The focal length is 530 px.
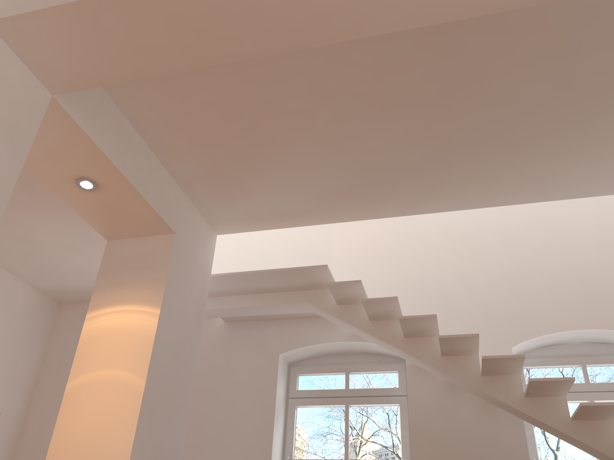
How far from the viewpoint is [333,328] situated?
5563 mm

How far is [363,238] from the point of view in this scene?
6.04 metres

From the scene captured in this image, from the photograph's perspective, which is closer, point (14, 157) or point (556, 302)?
point (14, 157)

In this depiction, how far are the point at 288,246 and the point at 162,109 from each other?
9.54ft

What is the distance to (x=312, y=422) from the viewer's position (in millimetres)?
7197

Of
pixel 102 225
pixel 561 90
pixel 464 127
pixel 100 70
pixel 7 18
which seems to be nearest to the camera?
pixel 7 18

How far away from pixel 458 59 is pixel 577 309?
3055 millimetres

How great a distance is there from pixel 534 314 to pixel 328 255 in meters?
2.21

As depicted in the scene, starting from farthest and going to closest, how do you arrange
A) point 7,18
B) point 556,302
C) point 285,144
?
point 556,302 → point 285,144 → point 7,18

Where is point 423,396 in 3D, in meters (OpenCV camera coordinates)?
(1.09, 1.56, 4.97)

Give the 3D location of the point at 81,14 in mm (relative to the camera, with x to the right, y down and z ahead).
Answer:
(-1077, -1031, 2542)

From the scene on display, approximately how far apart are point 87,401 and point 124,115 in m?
2.00

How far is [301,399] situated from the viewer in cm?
559

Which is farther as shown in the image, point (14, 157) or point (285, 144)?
point (285, 144)

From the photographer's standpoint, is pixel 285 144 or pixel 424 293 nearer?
pixel 285 144

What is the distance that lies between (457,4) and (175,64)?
4.68 feet

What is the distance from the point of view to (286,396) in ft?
18.6

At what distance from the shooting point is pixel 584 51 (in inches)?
121

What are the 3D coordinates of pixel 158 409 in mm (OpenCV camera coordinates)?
(-1049, 1274, 3759)

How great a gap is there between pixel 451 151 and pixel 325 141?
0.92 meters

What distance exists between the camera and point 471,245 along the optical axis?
222 inches

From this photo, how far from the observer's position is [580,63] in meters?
3.14

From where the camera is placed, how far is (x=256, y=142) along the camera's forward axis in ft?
12.7
